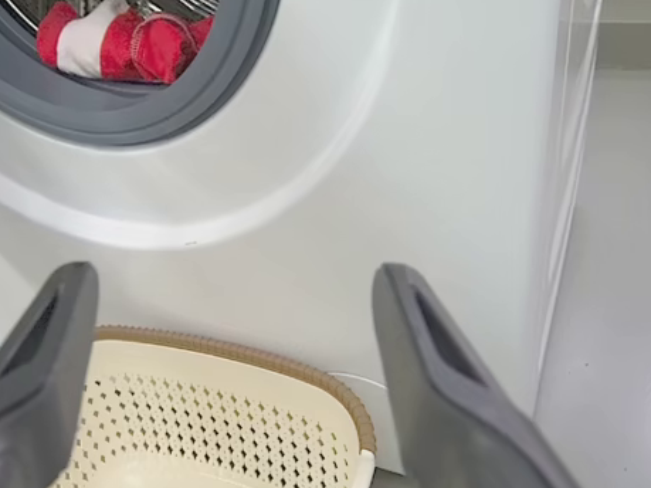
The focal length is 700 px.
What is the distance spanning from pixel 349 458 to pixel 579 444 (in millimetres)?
209

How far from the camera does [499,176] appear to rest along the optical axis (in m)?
0.362

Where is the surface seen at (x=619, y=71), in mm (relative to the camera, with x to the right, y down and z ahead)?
(409, -245, 1036)

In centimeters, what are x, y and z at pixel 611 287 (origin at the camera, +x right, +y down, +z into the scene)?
(27.3, 3.9, 73.5)

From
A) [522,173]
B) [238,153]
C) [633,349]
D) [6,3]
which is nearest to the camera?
[522,173]

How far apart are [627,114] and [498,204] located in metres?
0.675

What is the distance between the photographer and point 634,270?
0.751 m

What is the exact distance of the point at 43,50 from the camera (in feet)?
1.627

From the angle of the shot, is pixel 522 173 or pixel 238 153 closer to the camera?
pixel 522 173

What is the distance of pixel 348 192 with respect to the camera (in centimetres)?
40.1

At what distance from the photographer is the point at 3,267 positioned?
0.591 meters

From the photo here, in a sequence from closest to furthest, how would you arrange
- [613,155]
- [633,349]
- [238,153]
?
[238,153]
[633,349]
[613,155]

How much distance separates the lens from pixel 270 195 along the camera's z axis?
438mm

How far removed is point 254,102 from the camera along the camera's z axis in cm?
40.7

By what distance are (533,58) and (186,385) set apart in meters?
0.372

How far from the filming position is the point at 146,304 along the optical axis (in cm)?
54.5

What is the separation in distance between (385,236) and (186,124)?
14.3 cm

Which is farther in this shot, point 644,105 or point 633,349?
point 644,105

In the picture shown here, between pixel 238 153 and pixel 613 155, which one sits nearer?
pixel 238 153

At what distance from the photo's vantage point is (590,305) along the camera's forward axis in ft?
2.362

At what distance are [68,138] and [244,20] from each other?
0.189 m

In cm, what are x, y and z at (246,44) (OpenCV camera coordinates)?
(-4.3, -11.0, 37.6)

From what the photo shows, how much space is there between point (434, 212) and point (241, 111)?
12.6cm
